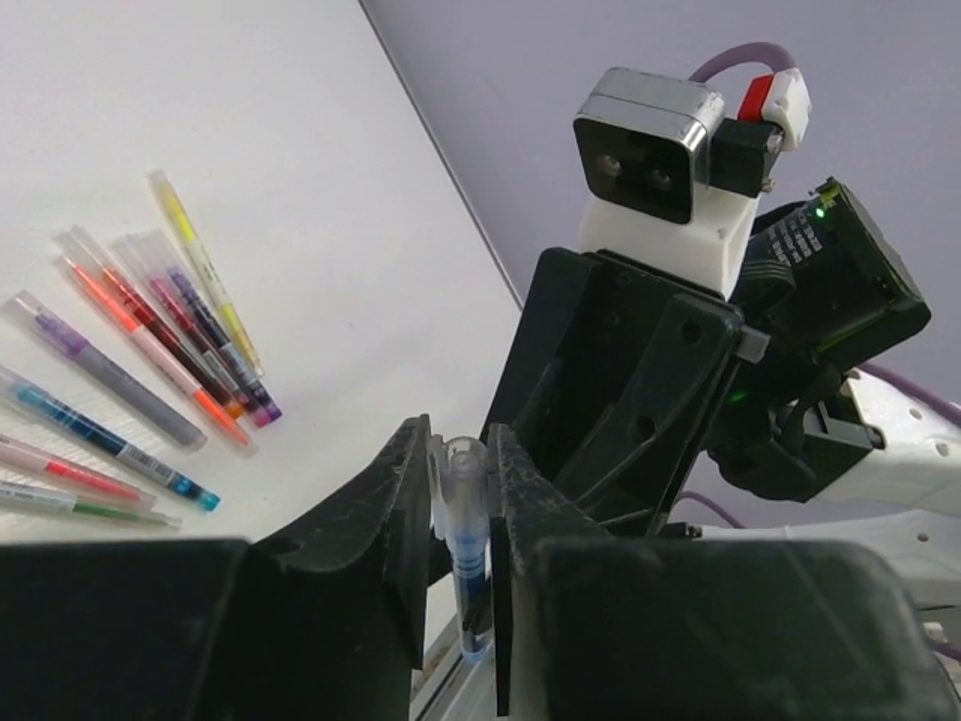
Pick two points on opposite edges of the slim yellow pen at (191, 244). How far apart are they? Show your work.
Real size: about 15.1 cm
Endpoints: (154, 172), (259, 375)
Size in the image = sqrt((259 - 154)^2 + (375 - 172)^2) = 229 px
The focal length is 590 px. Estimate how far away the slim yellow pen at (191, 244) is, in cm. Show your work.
Distance from the camera = focal length * real size / size in the image = 590 * 15.1 / 229 = 38.9 cm
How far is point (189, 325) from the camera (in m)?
0.362
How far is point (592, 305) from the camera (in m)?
0.207
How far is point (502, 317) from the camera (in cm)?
68.6
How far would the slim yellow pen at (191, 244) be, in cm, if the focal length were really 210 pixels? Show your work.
Distance from the camera = focal length * real size / size in the image = 210 * 15.1 / 229 = 13.8 cm
